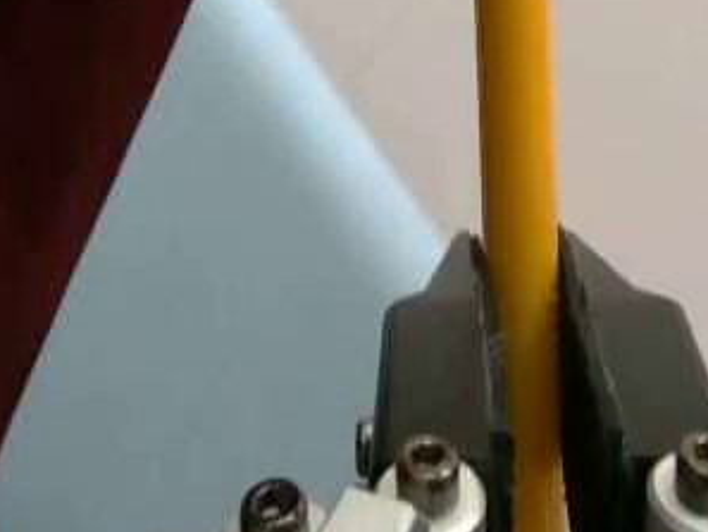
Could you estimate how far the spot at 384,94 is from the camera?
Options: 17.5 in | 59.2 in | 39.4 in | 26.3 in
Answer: 26.3 in
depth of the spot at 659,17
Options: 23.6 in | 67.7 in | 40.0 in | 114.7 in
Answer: 23.6 in
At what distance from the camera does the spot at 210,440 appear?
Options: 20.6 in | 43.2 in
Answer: 20.6 in
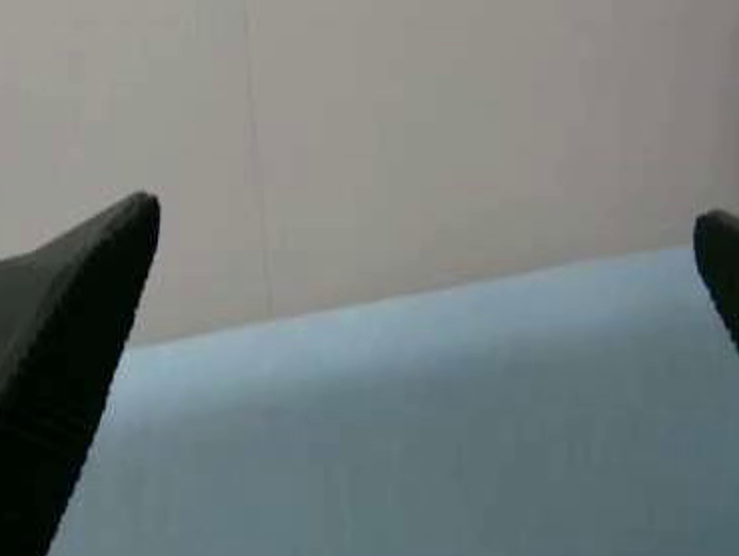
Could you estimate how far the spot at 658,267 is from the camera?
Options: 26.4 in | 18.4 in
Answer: 26.4 in
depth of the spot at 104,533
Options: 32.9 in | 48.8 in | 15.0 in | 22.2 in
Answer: 22.2 in
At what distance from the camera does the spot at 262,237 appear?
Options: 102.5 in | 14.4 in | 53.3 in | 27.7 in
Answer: 27.7 in
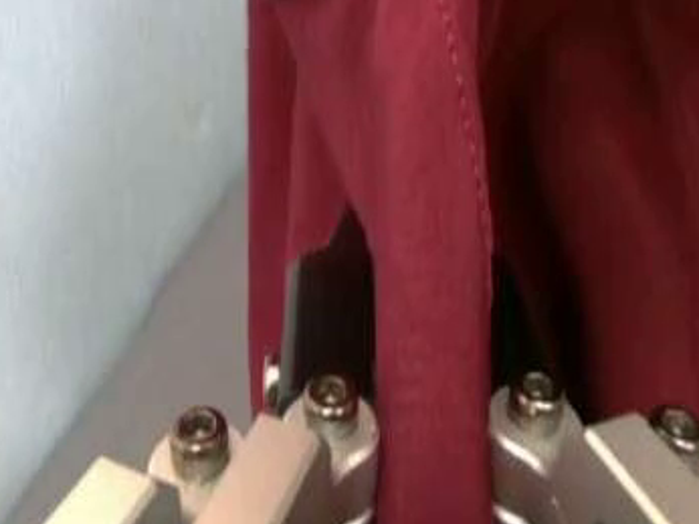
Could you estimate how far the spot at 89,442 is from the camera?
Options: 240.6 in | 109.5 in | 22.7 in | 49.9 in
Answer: 22.7 in
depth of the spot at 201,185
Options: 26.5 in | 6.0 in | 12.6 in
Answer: 26.5 in
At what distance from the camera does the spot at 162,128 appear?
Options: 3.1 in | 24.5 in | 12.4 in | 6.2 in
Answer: 24.5 in
